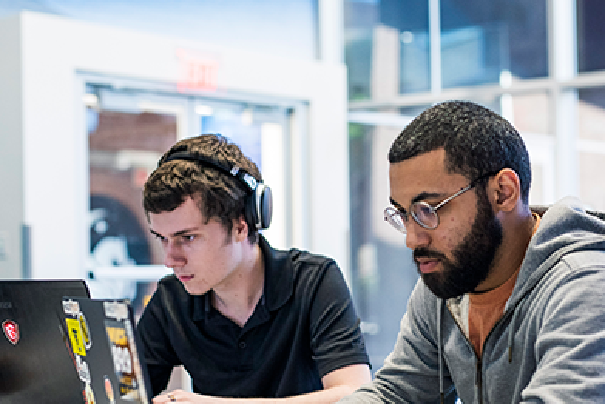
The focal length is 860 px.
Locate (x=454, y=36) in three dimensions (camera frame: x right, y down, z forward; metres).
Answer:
(0.93, -1.02, 5.27)

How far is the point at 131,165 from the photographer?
171 inches

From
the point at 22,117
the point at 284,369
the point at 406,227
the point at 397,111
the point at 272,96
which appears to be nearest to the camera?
the point at 406,227

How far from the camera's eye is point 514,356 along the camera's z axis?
1.40 metres

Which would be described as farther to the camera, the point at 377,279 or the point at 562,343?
the point at 377,279

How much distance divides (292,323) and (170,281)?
13.0 inches

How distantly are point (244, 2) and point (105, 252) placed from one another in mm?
1872

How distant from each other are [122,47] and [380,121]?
1.90m

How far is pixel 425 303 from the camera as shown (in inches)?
63.7

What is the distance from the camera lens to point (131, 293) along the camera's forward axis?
13.8 feet

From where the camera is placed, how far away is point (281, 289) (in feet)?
6.51

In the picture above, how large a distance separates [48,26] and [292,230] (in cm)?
178

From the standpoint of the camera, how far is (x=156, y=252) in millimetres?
4375

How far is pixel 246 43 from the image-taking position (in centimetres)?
520

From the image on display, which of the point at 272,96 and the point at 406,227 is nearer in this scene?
the point at 406,227

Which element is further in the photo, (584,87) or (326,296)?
(584,87)

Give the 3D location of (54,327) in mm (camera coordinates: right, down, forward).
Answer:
(-394, 201, 1384)

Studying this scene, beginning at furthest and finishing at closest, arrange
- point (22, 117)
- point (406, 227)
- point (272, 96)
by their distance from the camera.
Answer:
point (272, 96) → point (22, 117) → point (406, 227)

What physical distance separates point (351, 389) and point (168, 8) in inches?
138

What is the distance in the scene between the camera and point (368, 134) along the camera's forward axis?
215 inches

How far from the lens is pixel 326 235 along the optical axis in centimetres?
486

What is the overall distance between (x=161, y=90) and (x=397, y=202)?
300 cm

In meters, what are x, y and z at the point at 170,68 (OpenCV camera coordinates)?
(-0.64, -0.64, 4.23)
